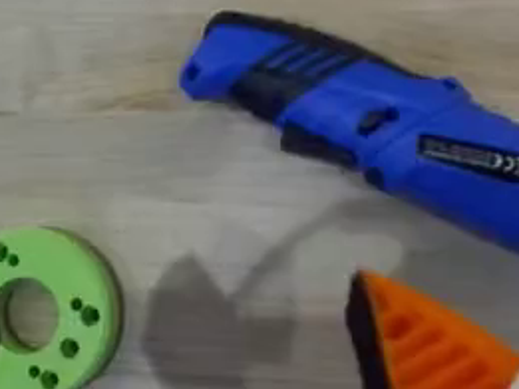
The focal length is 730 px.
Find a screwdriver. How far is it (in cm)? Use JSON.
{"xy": [414, 139], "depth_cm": 29.2}
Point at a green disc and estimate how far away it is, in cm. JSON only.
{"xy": [38, 316], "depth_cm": 37.9}
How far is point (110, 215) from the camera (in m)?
0.373
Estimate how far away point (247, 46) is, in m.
0.320
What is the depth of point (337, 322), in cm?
34.4
